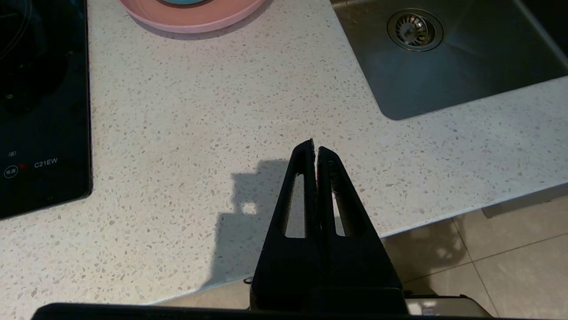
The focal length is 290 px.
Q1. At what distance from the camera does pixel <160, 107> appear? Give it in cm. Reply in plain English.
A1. 29.5 cm.

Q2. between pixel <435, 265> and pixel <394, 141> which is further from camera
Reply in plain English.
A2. The farther one is pixel <435, 265>.

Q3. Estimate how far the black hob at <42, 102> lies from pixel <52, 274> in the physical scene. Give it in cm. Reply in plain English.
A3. It comes to 17.2 cm.

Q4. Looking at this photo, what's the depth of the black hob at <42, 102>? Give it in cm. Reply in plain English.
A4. About 29.5 cm.

